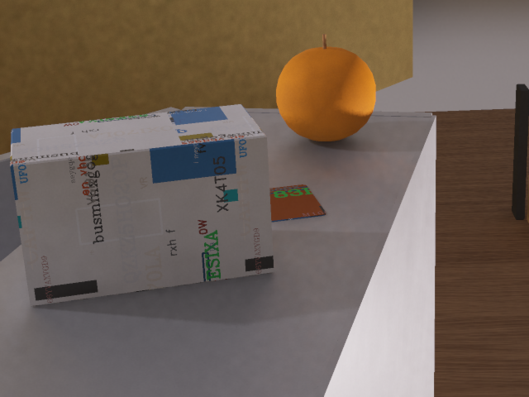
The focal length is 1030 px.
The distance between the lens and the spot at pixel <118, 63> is fourteen feet.
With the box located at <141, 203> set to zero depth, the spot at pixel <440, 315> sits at nine feet.
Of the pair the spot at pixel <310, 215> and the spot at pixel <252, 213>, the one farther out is the spot at pixel <310, 215>.
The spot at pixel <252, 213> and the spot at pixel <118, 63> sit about thirteen feet from each other.
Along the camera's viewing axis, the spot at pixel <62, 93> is thirteen feet out.
